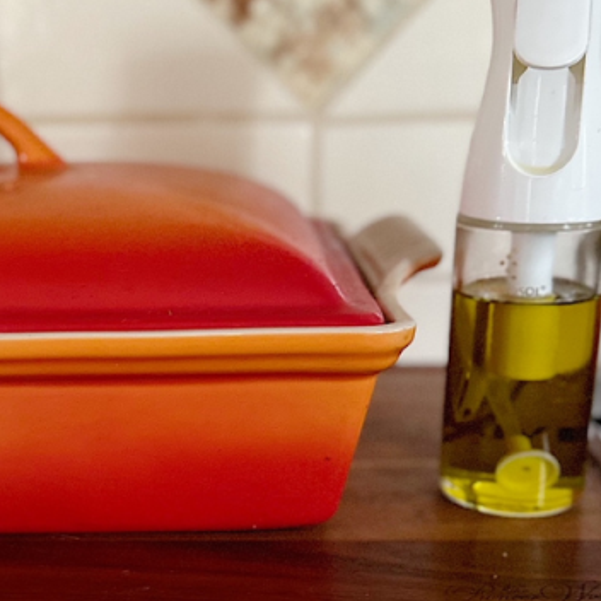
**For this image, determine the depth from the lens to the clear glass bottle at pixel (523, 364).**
15.7 inches

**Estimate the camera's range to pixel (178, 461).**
15.3 inches

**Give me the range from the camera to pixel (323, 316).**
14.5 inches

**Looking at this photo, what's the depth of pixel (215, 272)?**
14.6 inches

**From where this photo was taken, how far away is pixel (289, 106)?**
21.4 inches

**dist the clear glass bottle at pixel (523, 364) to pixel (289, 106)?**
7.7 inches

